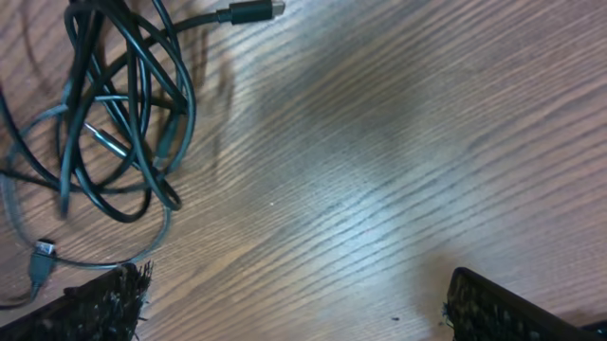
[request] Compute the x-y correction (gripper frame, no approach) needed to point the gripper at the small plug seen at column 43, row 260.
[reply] 228 millimetres left, 113 millimetres down
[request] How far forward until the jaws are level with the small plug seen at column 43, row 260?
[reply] 137 millimetres
